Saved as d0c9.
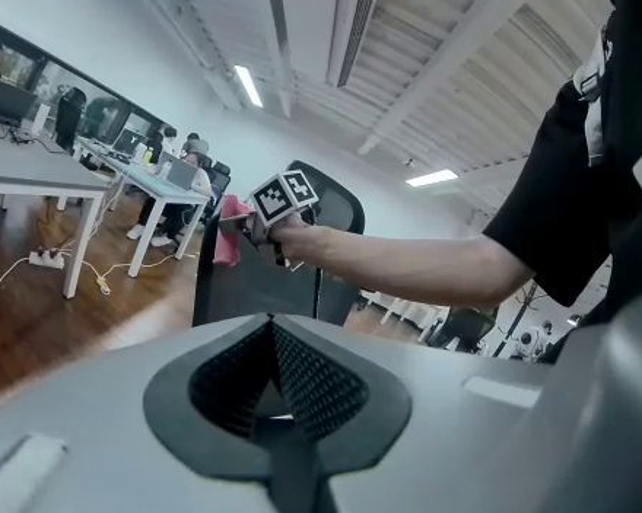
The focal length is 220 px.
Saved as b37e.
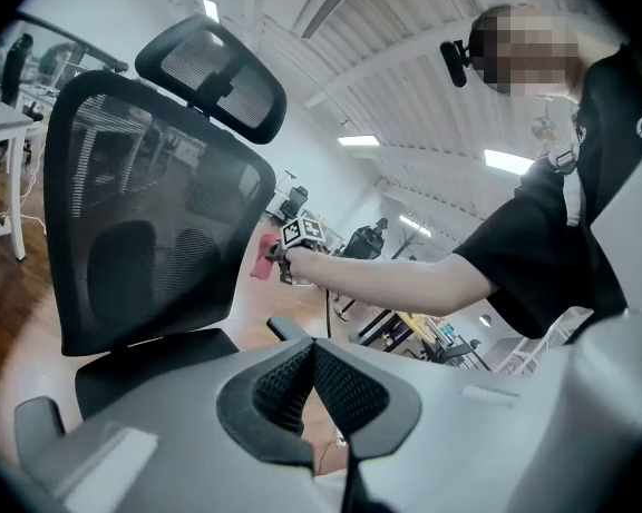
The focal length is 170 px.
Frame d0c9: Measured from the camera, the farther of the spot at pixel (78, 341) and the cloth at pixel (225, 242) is the spot at pixel (78, 341).
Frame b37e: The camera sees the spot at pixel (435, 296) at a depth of twenty-five centimetres.
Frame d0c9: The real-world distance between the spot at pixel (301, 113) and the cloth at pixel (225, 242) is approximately four hundred fifty-seven centimetres.
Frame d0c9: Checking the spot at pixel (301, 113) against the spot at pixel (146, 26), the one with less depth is the spot at pixel (146, 26).
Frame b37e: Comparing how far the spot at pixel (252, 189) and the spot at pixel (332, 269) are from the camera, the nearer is the spot at pixel (332, 269).
